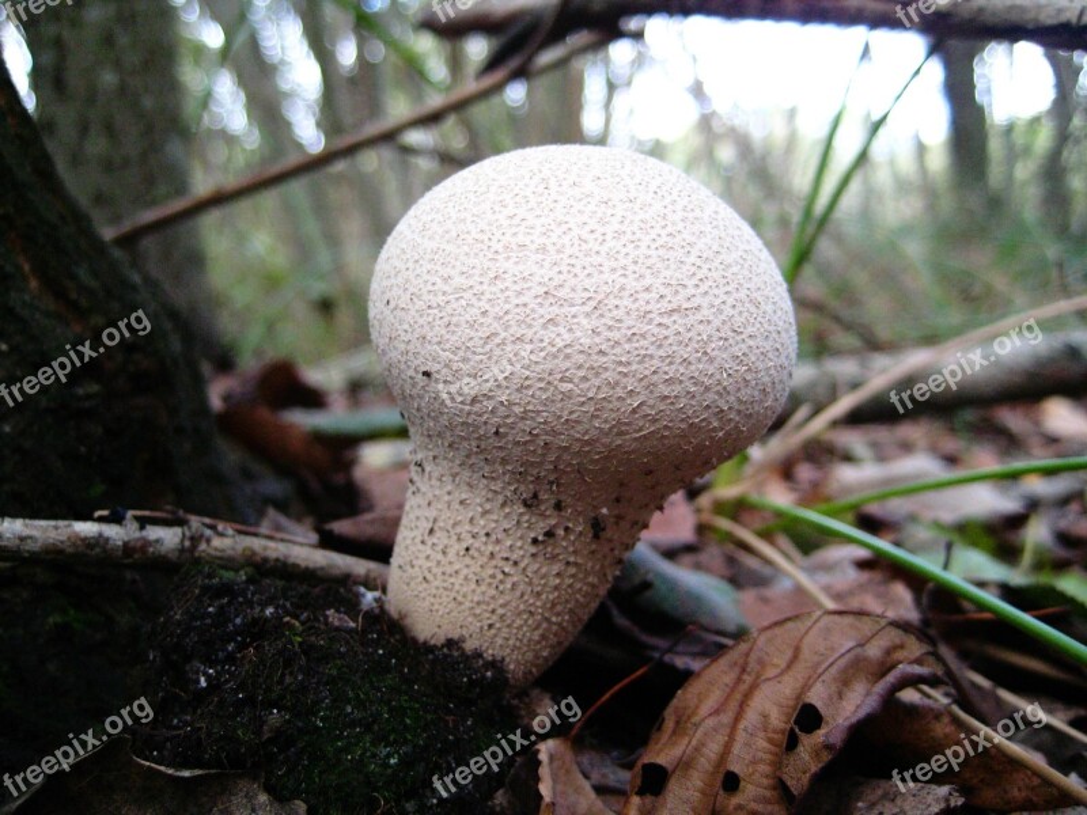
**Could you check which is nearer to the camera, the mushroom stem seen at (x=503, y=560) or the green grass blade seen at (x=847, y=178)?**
the mushroom stem

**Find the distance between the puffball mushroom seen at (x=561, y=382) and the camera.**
12.4 centimeters

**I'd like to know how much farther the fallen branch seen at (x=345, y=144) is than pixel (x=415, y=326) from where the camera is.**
8.3 centimeters

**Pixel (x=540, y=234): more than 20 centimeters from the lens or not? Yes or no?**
no

